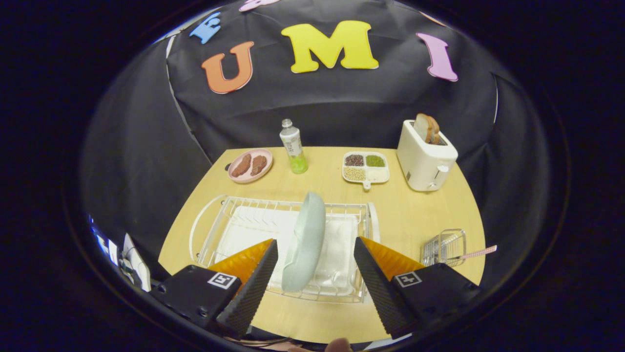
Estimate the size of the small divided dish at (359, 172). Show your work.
Physical size ~ 16.8 cm
Edge pixels: (341, 169), (389, 171)
Apparent size = sqrt((389 - 341)**2 + (171 - 169)**2) = 48 px
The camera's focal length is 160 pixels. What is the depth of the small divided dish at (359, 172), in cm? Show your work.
Distance from the camera = focal length * physical size / apparent size = 160 * 16.8 / 48 = 56.0 cm
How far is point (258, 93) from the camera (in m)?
0.539
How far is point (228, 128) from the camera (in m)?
0.686
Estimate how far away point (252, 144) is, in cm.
76.7
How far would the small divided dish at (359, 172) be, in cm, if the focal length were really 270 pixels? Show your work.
Distance from the camera = focal length * physical size / apparent size = 270 * 16.8 / 48 = 94.5 cm
